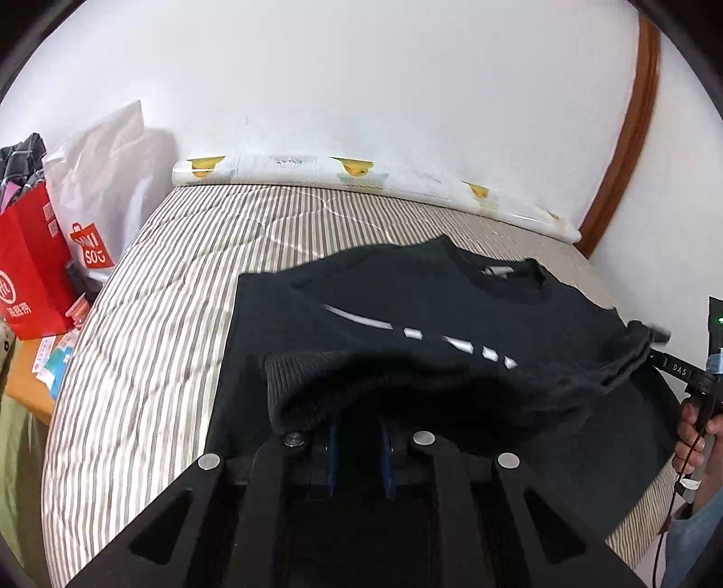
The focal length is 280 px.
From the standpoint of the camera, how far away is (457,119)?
38.4 cm

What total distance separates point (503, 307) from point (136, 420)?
1.109ft

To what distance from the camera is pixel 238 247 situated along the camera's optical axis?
0.273 metres

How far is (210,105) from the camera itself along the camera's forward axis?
0.305 meters

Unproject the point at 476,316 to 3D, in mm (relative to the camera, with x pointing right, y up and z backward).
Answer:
(112, -4, -246)

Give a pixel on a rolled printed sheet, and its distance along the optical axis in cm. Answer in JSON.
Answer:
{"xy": [344, 174], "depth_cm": 39.2}

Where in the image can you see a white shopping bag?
(104, 180)

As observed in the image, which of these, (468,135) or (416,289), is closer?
(416,289)

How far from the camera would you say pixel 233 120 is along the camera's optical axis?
13.19 inches

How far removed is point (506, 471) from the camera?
61mm

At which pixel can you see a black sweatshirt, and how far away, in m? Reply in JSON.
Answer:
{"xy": [451, 312], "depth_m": 0.241}

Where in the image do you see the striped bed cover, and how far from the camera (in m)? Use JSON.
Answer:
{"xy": [148, 316], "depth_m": 0.190}

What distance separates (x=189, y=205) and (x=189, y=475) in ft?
1.227

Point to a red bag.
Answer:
[31,267]

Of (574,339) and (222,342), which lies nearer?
(222,342)

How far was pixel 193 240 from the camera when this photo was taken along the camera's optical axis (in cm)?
26.6

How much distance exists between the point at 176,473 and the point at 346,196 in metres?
0.404

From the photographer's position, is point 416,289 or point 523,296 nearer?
point 416,289

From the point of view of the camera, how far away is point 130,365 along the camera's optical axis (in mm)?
156

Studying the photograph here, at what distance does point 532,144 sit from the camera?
41.7 cm

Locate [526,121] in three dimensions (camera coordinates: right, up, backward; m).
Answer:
(0.338, 0.382, -0.380)

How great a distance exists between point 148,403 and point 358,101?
1.547 ft
